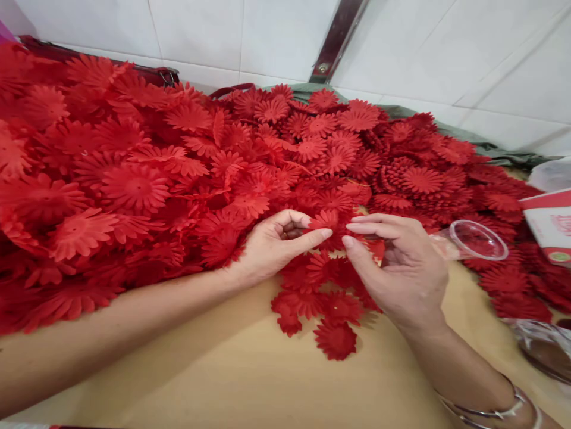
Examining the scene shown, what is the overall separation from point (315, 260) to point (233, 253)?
0.287ft

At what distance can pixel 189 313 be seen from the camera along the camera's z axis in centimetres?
15.7

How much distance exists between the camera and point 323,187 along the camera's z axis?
0.33 metres

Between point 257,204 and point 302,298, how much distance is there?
0.15 m

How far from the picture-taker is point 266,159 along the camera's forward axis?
11.06 inches

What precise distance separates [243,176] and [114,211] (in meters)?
0.15

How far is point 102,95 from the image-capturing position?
15.1 cm

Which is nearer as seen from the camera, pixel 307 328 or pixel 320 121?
pixel 307 328

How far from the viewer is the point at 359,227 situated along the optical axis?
20.0 cm

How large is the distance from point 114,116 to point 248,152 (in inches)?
5.93

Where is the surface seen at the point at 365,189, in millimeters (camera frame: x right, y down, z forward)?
(132, -56, 343)

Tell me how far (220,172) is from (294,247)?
0.492 feet

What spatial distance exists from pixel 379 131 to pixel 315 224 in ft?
1.00

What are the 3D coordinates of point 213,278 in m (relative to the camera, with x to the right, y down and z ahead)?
(-0.070, 0.083, 0.172)

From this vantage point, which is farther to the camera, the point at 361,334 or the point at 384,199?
the point at 384,199

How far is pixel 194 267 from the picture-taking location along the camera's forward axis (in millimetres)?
182

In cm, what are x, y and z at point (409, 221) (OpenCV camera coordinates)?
(12.0, 1.0, 20.7)

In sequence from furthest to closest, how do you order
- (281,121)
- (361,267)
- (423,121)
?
(423,121), (281,121), (361,267)

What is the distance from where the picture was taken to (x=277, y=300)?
0.22m

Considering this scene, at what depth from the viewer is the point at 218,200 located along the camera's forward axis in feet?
0.70

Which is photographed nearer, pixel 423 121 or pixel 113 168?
pixel 113 168

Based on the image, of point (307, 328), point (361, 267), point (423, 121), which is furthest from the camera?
point (423, 121)

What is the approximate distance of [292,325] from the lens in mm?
199
